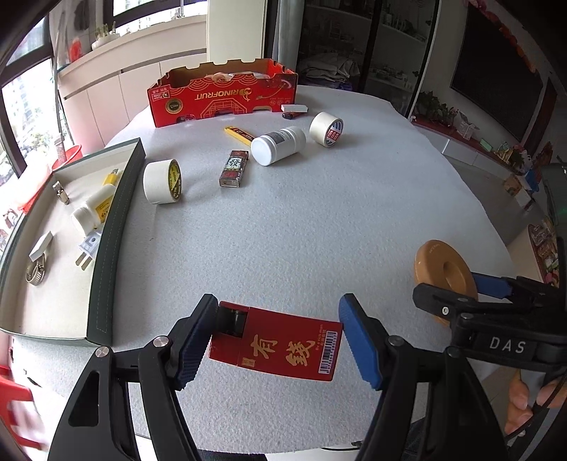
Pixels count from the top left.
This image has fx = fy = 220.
(1) is the camera less than 30 centimetres away from the spot at pixel 372,267
Solution: yes
(2) Depth difference? the spot at pixel 423,96 vs. the spot at pixel 273,136.
Solution: 96.9 centimetres
(3) Which is farther away in this picture, the spot at pixel 443,130 or the spot at pixel 200,350?
Solution: the spot at pixel 443,130
(4) How far into the scene is the spot at pixel 437,222, counting from the camera?
Solution: 24.5 centimetres
